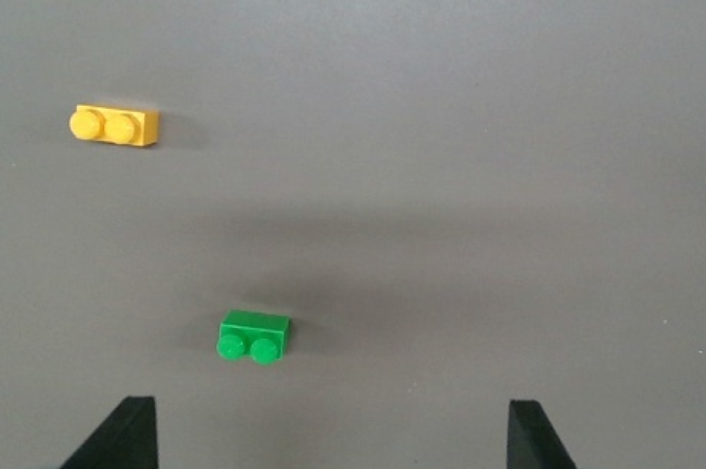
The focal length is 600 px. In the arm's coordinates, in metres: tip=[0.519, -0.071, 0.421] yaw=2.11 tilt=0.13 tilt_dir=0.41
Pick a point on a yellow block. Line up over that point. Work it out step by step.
Yellow block: at (114, 124)
Going straight down, the gripper lands at: (369, 158)
Gap right in the image ≈ -0.228 m
Gap up in the image ≈ 0.042 m
Image right, in the arm's axes = (cos(yaw), sin(yaw)) = (cos(2.11), sin(2.11)) = (-0.513, 0.858)
Image up, in the arm's axes = (-sin(yaw), cos(yaw)) = (-0.858, -0.513)
Move = gap right × image right + gap up × image up = -0.228 × (-0.513, 0.858) + 0.042 × (-0.858, -0.513) = (0.081, -0.217) m
Goal = tip + move = (0.519, -0.071) + (0.081, -0.217) = (0.600, -0.288) m
Distance to move = √(0.081² + (-0.217)²) = 0.232 m
Lined up before moving (within 0.02 m)? 0.232 ≥ 0.02, so no
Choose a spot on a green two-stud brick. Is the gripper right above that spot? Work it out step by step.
Green two-stud brick: at (254, 336)
Going straight down, the gripper lands at: (369, 158)
Gap right in the image ≈ -0.115 m
Gap up in the image ≈ -0.167 m
Image right, in the arm's axes = (cos(yaw), sin(yaw)) = (cos(2.11), sin(2.11)) = (-0.513, 0.858)
Image up, in the arm's axes = (-sin(yaw), cos(yaw)) = (-0.858, -0.513)
Move = gap right × image right + gap up × image up = -0.115 × (-0.513, 0.858) + (-0.167) × (-0.858, -0.513) = (0.202, -0.013) m
Goal = tip + move = (0.519, -0.071) + (0.202, -0.013) = (0.721, -0.084) m
Distance to move = √(0.202² + (-0.013)²) = 0.202 m
Lined up (within 0.02 m)? 0.202 ≥ 0.02, so no
